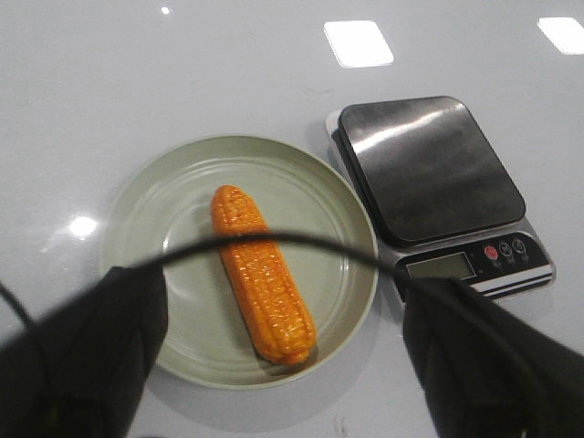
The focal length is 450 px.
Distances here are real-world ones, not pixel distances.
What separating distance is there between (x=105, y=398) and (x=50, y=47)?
0.43 m

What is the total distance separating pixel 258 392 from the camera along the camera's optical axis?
0.981 ft

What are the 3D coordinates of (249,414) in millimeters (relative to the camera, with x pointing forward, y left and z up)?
(291, 28, -140)

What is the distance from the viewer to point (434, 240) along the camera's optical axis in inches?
13.83

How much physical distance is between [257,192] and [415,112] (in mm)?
166

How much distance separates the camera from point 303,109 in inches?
17.21

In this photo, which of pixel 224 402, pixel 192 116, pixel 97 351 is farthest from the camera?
pixel 192 116

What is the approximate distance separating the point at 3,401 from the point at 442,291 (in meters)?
0.08

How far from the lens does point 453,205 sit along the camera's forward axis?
0.37m

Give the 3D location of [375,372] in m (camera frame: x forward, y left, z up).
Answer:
(0.321, -0.059, -0.124)

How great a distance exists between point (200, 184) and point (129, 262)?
83 mm

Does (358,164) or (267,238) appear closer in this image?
(267,238)

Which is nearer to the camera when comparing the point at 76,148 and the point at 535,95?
the point at 76,148

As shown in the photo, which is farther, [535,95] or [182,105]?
[535,95]

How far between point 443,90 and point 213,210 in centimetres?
30.6

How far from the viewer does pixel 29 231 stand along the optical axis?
12.64 inches

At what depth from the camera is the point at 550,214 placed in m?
0.43

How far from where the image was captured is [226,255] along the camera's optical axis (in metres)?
0.31

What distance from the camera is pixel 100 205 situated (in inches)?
13.51

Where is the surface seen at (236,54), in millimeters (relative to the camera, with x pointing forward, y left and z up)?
(462, 58, 149)

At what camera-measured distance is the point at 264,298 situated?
0.29m

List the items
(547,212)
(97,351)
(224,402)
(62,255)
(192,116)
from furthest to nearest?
(547,212) > (192,116) > (62,255) > (224,402) > (97,351)

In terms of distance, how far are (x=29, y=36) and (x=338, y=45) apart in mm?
307
